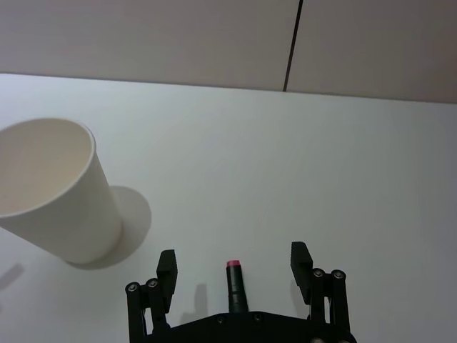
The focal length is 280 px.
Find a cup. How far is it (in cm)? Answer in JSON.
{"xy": [58, 205], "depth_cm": 17.9}
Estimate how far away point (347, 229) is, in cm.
29.5
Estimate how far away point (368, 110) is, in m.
0.388
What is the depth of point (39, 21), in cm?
37.7
